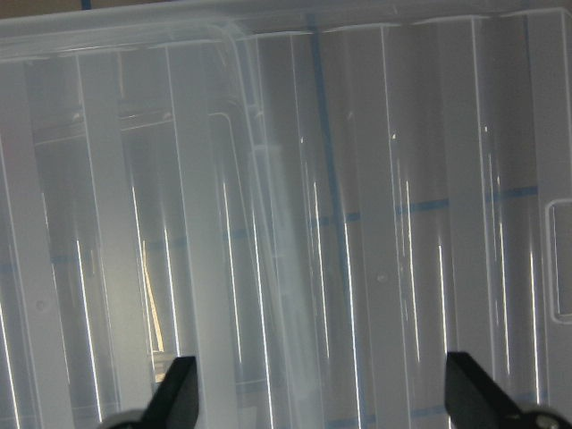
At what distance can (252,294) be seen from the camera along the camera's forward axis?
469mm

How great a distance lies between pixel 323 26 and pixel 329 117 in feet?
0.32

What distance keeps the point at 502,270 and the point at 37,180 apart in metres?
0.53

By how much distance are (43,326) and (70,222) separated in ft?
0.41

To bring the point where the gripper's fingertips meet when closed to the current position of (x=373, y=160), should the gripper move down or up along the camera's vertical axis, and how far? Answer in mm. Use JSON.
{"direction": "up", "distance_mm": 119}

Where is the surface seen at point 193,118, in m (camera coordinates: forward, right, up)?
(0.455, -0.103, 0.107)

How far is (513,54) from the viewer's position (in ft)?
1.49

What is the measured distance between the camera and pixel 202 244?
18.29 inches

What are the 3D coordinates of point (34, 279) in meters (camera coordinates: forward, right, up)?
(0.468, -0.286, -0.072)

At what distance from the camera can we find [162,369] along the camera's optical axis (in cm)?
47.3

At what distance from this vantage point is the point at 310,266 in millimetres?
465

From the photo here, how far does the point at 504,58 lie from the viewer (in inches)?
17.86

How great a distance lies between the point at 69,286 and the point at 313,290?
27.6cm

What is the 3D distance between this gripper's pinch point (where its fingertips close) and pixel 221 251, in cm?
31.7

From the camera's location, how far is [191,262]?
466 mm

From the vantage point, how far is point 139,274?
18.37 inches

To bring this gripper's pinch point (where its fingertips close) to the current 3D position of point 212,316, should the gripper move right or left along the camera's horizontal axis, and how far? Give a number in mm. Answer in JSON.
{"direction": "left", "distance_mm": 97}

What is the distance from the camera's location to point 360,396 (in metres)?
0.48

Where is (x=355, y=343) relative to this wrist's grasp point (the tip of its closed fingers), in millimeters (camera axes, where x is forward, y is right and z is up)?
(312, 65, -88)

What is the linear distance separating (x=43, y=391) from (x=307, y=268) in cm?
33.5

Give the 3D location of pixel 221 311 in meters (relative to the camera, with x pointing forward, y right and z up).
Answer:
(0.469, -0.075, -0.108)

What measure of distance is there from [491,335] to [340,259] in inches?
7.61
